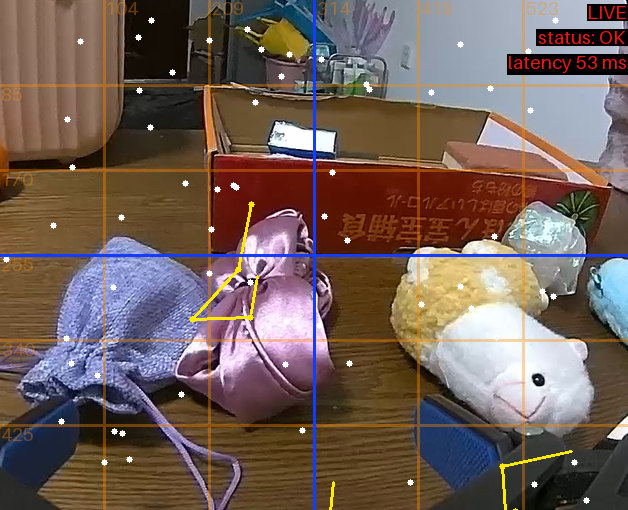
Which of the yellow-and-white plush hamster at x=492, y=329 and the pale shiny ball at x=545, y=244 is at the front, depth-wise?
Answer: yellow-and-white plush hamster
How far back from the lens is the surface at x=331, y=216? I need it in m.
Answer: 0.350
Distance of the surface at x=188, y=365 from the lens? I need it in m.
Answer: 0.219
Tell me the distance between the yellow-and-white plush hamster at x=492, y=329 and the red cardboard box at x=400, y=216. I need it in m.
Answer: 0.147
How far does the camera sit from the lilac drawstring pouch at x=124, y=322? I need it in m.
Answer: 0.214
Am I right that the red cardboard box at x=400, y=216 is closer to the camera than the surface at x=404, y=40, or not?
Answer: yep
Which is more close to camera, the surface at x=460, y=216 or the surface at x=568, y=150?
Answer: surface at x=460, y=216
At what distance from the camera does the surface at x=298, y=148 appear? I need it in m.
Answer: 0.403
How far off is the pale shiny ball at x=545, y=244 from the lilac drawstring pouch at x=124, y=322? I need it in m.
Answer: 0.262
